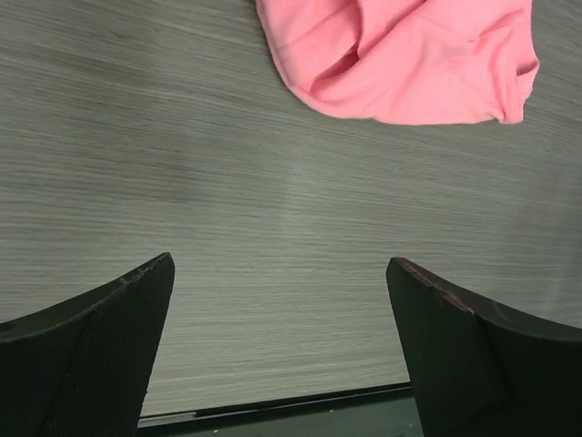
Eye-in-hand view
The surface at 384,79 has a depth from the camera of 240 mm.
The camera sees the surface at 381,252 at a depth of 296 mm.
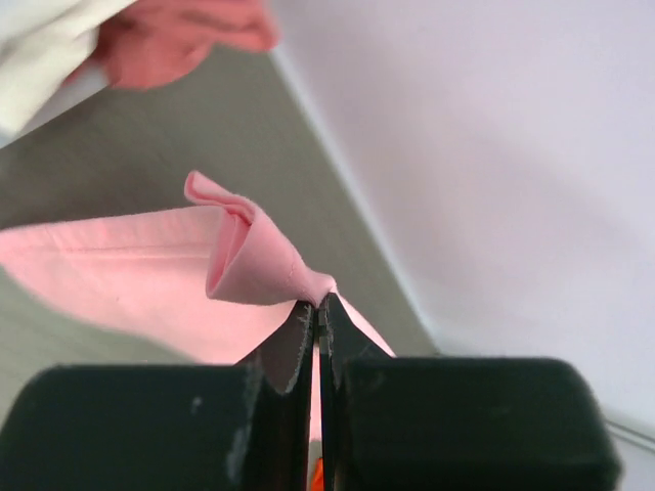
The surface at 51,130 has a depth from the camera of 342 mm.
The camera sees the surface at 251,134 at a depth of 493 mm.
